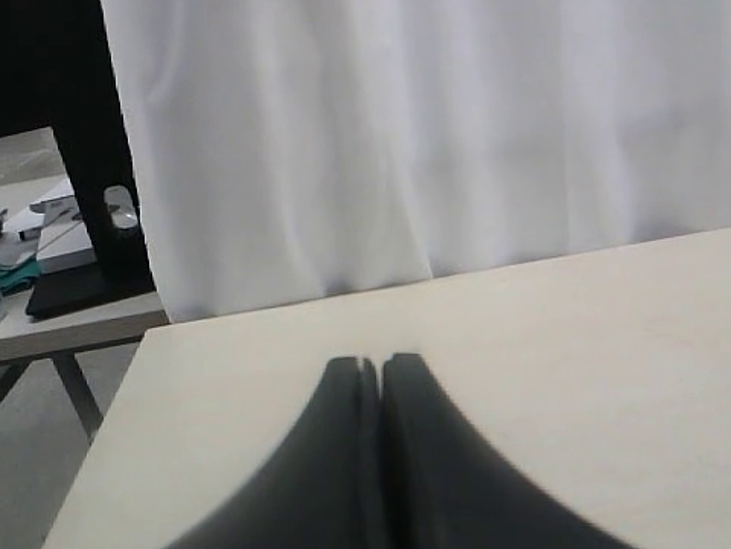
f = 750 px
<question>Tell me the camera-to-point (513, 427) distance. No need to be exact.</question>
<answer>0.48 metres</answer>
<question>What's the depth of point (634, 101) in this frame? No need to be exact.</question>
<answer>0.65 metres</answer>
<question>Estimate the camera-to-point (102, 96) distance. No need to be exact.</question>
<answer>0.75 metres</answer>
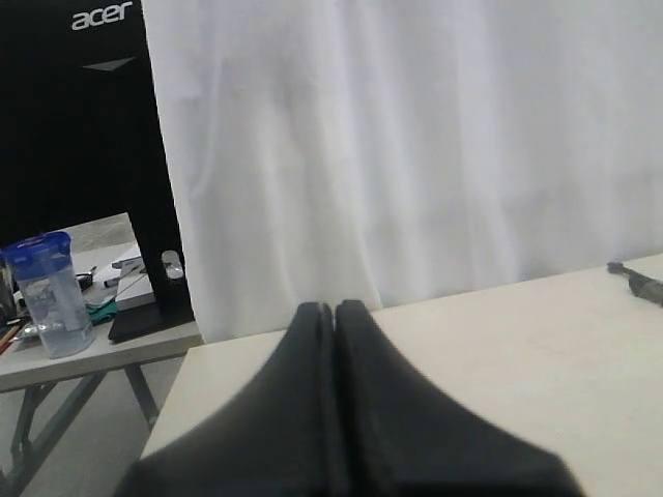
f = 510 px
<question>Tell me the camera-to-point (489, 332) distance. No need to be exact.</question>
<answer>0.58 metres</answer>
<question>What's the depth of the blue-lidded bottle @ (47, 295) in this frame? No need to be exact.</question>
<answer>0.77 metres</answer>
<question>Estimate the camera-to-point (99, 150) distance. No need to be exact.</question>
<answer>0.79 metres</answer>
